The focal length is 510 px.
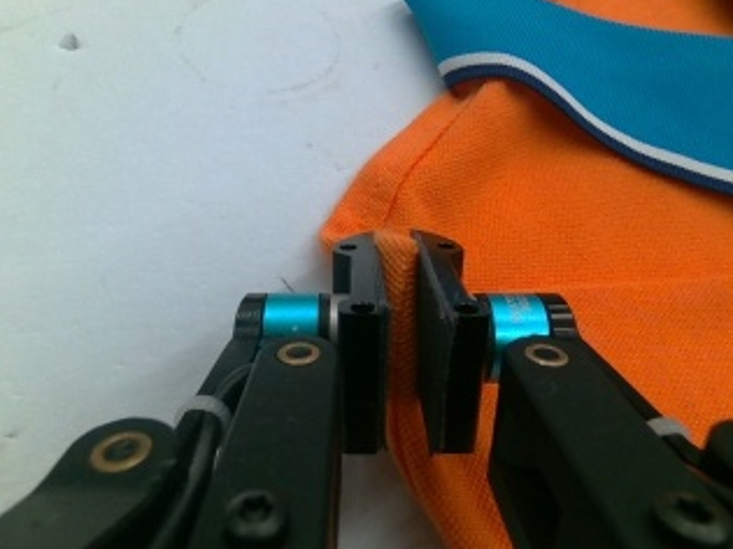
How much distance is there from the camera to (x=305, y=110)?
0.468ft

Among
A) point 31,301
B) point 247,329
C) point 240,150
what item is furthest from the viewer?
point 240,150

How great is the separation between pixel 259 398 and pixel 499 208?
79mm

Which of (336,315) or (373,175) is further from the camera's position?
(373,175)

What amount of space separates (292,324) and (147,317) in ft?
0.14

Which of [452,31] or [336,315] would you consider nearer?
[336,315]

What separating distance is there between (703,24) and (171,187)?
196 mm

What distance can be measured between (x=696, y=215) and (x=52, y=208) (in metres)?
0.16

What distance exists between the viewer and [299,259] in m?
0.12

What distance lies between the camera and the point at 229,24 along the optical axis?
15.6cm

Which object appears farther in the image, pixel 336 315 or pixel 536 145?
pixel 536 145

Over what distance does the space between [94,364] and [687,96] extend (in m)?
0.18

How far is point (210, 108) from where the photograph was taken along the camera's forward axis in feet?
0.45

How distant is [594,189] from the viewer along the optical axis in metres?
0.13

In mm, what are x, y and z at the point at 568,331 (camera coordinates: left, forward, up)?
(-32, 82, -9)

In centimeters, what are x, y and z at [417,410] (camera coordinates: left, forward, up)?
(-0.9, 8.9, -2.4)

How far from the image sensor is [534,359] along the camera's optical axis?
7.2 cm

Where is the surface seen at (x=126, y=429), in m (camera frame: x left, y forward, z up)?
(0.029, 0.060, -0.019)

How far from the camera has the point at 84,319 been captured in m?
0.10

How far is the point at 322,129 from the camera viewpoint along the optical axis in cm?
14.0

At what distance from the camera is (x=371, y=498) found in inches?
3.58

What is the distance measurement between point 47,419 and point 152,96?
0.09 meters

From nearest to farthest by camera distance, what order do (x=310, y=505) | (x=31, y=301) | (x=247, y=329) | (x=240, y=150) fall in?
1. (x=310, y=505)
2. (x=247, y=329)
3. (x=31, y=301)
4. (x=240, y=150)
